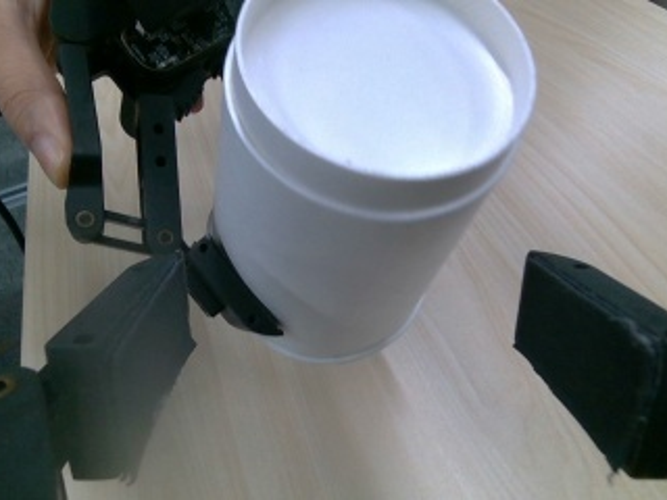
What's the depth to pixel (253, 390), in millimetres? That's 244 mm.
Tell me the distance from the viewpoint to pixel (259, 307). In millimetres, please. 145 mm.
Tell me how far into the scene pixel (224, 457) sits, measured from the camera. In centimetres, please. Depth: 22.4 cm.
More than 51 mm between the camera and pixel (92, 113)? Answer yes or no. yes
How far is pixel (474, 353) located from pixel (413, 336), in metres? ~0.033 m
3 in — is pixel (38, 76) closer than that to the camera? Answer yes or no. no
